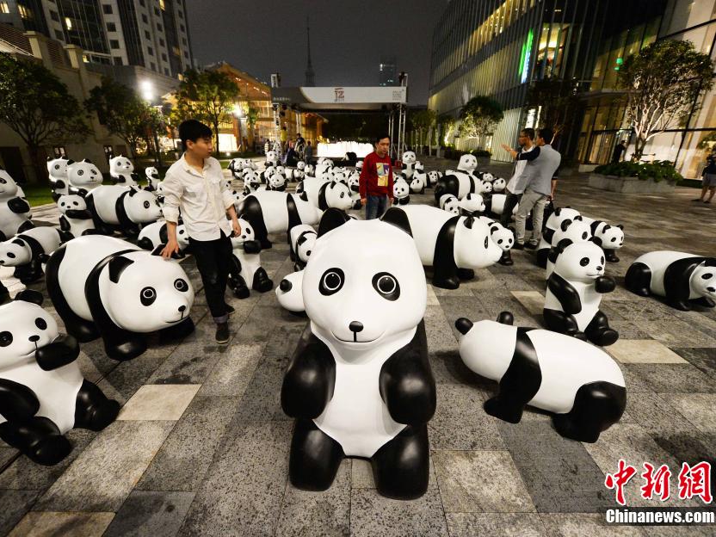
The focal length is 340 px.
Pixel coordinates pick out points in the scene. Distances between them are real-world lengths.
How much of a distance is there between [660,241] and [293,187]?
37.5ft

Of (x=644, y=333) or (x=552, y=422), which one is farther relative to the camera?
(x=644, y=333)

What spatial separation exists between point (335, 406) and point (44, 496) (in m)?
1.79

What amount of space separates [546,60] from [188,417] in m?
31.0

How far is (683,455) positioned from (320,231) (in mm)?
2825

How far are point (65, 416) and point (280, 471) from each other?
155cm

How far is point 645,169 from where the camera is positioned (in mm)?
13915

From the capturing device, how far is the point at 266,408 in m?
2.55

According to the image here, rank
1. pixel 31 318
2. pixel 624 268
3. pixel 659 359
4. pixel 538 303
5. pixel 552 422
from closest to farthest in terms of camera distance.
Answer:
pixel 31 318, pixel 552 422, pixel 659 359, pixel 538 303, pixel 624 268

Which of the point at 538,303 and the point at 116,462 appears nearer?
the point at 116,462

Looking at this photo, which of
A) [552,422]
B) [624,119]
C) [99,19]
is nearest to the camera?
[552,422]

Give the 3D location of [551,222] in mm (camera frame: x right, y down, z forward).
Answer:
(3215, -769, 5687)

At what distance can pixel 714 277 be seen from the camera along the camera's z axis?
3920 mm

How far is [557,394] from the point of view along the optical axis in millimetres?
2327

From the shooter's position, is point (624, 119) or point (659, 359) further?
point (624, 119)

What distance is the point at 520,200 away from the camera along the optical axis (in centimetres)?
608

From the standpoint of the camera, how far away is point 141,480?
6.53 ft

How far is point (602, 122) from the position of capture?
23.2m

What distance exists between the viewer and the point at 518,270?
5518 millimetres

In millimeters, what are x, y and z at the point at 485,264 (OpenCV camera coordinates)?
(1758, -54, 4682)

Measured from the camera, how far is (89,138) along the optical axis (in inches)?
848

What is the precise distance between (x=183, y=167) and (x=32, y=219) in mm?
8292

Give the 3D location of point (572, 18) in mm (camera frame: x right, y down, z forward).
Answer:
(14606, -17054, 23279)
